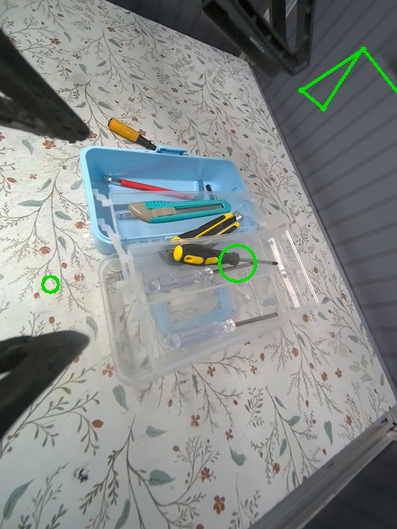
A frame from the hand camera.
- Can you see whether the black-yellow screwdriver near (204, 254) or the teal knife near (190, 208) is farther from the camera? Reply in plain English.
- The teal knife is the more distant one.
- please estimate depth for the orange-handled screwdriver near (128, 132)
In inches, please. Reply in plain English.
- Its depth is about 16.2 inches.
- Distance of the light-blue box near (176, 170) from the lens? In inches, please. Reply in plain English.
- Approximately 16.4 inches.
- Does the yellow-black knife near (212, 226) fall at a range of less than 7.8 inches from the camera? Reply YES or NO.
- NO.
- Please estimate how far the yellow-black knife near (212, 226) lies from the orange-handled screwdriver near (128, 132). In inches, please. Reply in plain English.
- Around 10.3 inches, point to point.
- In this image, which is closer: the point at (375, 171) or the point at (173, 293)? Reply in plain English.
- Should be the point at (173, 293).
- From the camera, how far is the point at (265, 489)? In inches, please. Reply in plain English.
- Its depth is about 13.9 inches.
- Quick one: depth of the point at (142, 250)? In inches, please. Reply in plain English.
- 9.5 inches from the camera.
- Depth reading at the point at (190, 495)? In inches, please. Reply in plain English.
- It's about 12.4 inches away.
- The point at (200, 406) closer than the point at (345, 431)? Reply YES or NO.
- YES.
